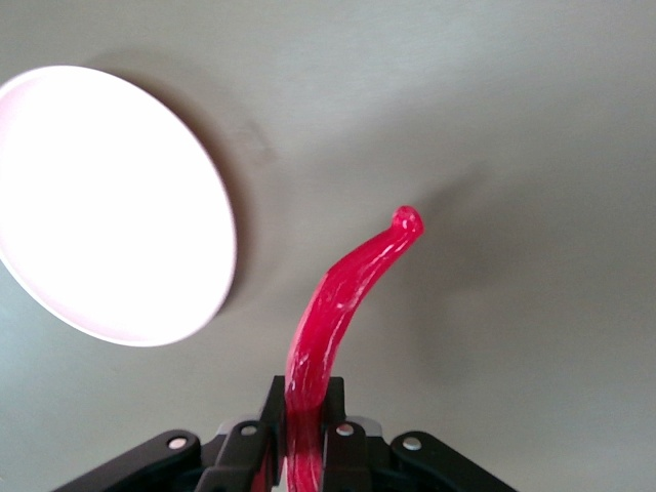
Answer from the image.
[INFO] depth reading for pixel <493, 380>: 288 millimetres
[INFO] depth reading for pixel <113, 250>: 302 millimetres
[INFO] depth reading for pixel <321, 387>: 136 millimetres
